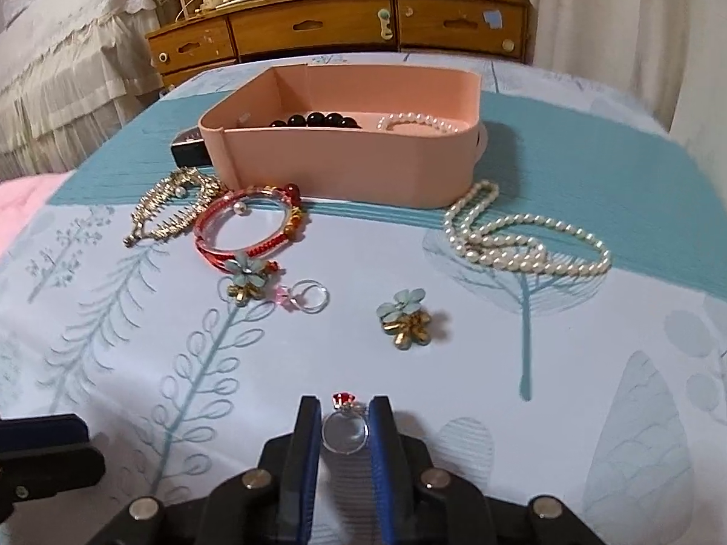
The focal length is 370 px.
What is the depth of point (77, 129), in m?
1.092
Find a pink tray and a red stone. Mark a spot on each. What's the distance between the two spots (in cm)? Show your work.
Pink tray: at (343, 160), depth ≈ 18.4 cm
Red stone: at (343, 427), depth ≈ 12.8 cm
Gap across the image ≈ 12.1 cm
Depth gap = 18.4 − 12.8 = 5.6 cm
Straight-line distance = √(gap across the image² + depth gap²) = √(12.1² + 5.6²) = 13.3 cm
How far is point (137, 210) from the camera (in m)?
0.232
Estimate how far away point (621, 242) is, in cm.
16.6
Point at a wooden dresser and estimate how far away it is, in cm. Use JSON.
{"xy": [343, 27], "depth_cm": 78.6}
